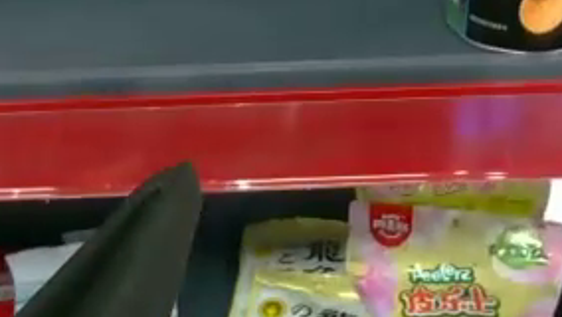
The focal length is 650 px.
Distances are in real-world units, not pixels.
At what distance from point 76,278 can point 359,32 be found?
0.19m

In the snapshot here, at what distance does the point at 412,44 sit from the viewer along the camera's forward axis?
0.834 feet

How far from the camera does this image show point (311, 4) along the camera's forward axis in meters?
0.29

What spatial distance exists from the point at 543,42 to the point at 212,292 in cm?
53.6

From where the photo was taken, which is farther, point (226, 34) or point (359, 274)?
point (359, 274)

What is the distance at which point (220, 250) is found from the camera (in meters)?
0.75

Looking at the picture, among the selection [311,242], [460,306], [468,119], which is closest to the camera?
[468,119]

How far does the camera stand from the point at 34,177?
0.885 ft

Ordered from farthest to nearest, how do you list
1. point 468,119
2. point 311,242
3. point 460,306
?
point 311,242 > point 460,306 > point 468,119

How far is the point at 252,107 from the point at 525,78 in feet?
0.35

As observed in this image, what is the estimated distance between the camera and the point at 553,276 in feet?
1.51

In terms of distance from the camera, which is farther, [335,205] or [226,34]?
[335,205]

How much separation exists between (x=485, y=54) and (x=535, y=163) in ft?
0.16

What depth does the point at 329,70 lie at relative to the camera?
9.79 inches

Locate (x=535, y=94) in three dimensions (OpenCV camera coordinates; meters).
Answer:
(0.098, -0.025, 0.239)

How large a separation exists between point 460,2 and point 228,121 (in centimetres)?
10.1

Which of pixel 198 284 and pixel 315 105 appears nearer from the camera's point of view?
pixel 315 105

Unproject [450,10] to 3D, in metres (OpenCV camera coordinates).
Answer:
(0.069, -0.060, 0.258)

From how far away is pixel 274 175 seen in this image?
259mm

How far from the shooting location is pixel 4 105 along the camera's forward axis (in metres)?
0.27

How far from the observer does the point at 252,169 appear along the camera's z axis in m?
0.26

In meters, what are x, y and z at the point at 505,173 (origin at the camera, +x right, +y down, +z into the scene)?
(0.090, 0.006, 0.249)
